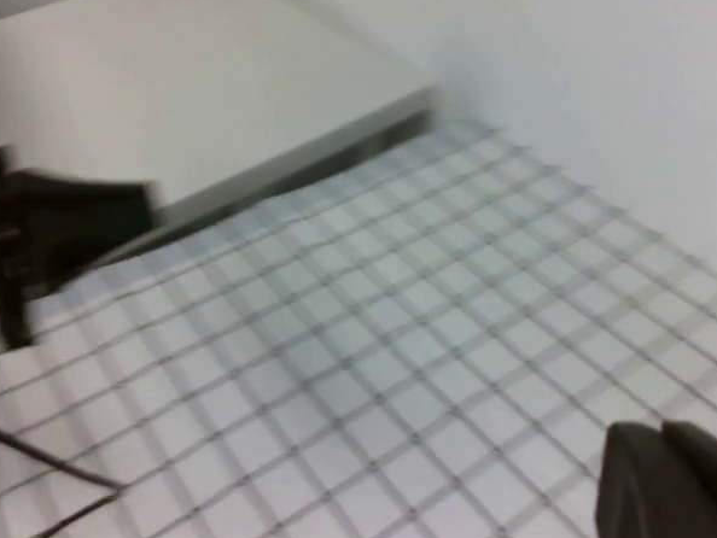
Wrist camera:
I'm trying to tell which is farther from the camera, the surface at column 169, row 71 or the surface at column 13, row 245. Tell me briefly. The more distant is the surface at column 169, row 71.
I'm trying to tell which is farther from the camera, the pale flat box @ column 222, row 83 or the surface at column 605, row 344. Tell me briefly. The more distant is the pale flat box @ column 222, row 83.
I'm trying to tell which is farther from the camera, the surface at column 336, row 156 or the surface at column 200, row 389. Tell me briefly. The more distant is the surface at column 336, row 156.
